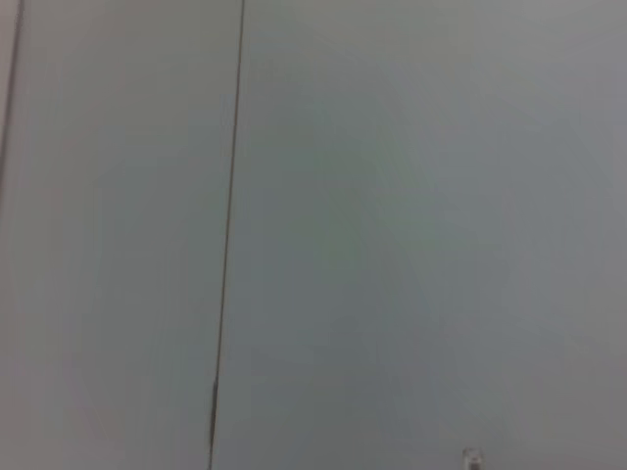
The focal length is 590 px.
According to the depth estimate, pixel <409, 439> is 364 millimeters from the camera.
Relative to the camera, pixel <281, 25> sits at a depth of 470 millimeters.
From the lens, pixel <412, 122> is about 389 millimeters away.
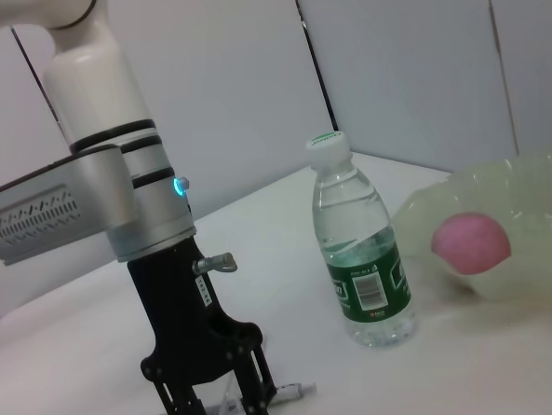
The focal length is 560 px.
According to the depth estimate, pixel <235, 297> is 635 millimeters from the camera.
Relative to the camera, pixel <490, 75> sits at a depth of 600 millimeters.
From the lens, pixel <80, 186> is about 323 millimeters away.
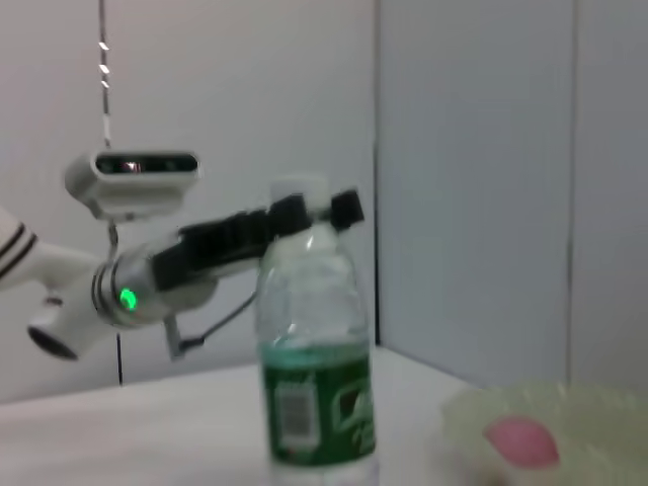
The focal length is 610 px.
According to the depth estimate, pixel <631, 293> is 594 millimeters from the camera.
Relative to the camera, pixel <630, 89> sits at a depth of 578 millimeters.
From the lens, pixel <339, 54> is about 939 millimeters away.
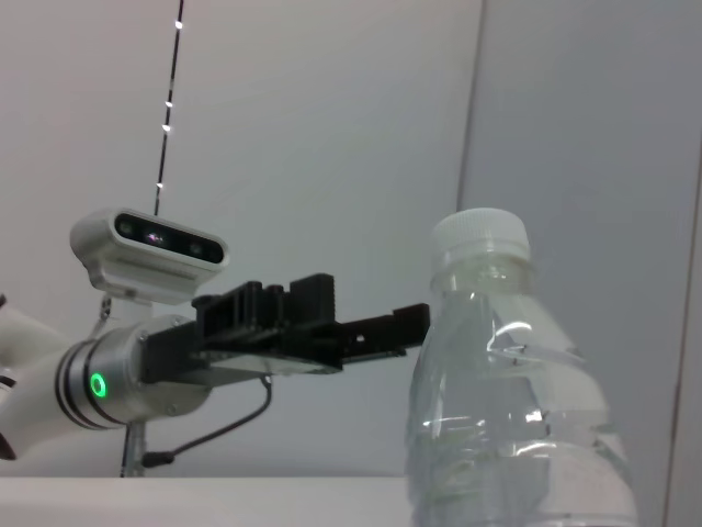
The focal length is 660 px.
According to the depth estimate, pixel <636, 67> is 664 millimeters from the camera.
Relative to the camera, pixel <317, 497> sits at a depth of 815 millimeters.
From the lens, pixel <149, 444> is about 831 millimeters away.
